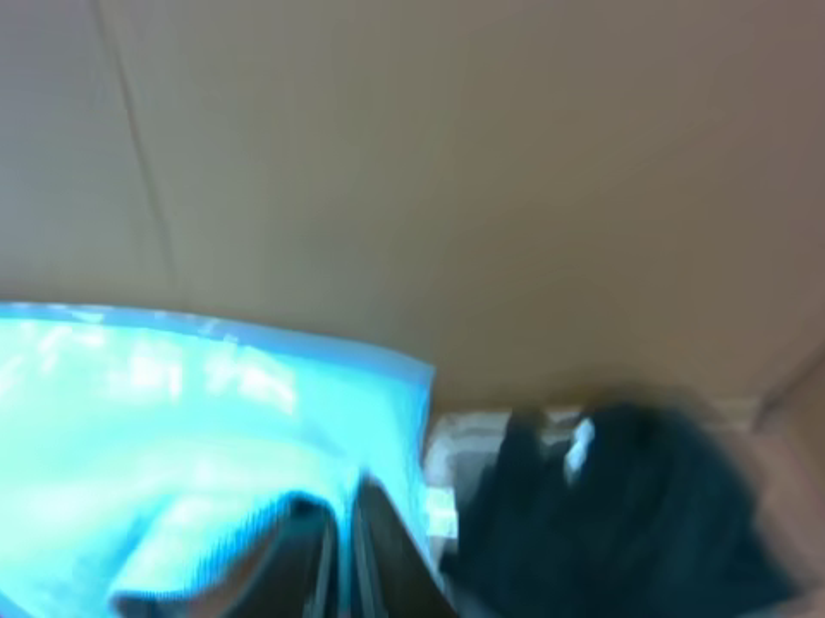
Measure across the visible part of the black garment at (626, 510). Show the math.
Real span ≈ 24.0 cm
Edge pixels: (464, 510), (753, 510)
Span in pixels = 753 - 464 = 289 px
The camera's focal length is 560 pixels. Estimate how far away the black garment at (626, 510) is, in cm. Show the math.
Distance = focal length * real span / span in pixels = 560 * 24.0 / 289 = 46.5 cm
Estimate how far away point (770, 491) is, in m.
0.625
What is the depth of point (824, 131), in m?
0.382
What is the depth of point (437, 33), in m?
0.319
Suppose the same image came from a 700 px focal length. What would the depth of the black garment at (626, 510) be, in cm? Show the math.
Distance = focal length * real span / span in pixels = 700 * 24.0 / 289 = 58.1 cm
